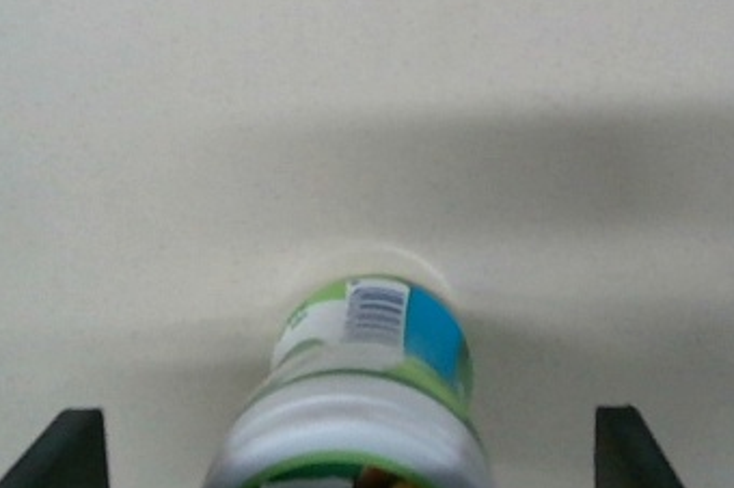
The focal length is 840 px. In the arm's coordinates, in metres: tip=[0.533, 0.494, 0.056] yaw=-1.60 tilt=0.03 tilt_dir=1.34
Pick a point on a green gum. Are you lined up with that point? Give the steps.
Green gum: at (352, 473)
Where the gripper would land: (355, 414)
Error right in the image ≈ 0.002 m
Error up in the image ≈ -0.001 m
Image right, in the arm's axes = (cos(yaw), sin(yaw)) = (cos(-1.60), sin(-1.60)) = (-0.029, -1.000)
Image up, in the arm's axes = (-sin(yaw), cos(yaw)) = (1.000, -0.029)
Move = error right × image right + error up × image up = 0.002 × (-0.029, -1.000) + (-0.001) × (1.000, -0.029) = (-0.001, -0.002) m
Target = tip + move = (0.533, 0.494) + (-0.001, -0.002) = (0.532, 0.492) m
Length of the move = √((-0.001)² + (-0.002)²) = 0.002 m
Lined up (within 0.02 m)? 0.002 < 0.02, so yes
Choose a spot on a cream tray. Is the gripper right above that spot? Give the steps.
Cream tray: at (676, 42)
Where the gripper would land: (355, 414)
Error right in the image ≈ 0.076 m
Error up in the image ≈ 0.066 m
Image right, in the arm's axes = (cos(yaw), sin(yaw)) = (cos(-1.60), sin(-1.60)) = (-0.029, -1.000)
Image up, in the arm's axes = (-sin(yaw), cos(yaw)) = (1.000, -0.029)
Move = error right × image right + error up × image up = 0.076 × (-0.029, -1.000) + 0.066 × (1.000, -0.029) = (0.064, -0.078) m
Target = tip + move = (0.533, 0.494) + (0.064, -0.078) = (0.597, 0.416) m
Length of the move = √(0.064² + (-0.078)²) = 0.101 m
Lined up (within 0.02 m)? 0.101 ≥ 0.02, so no
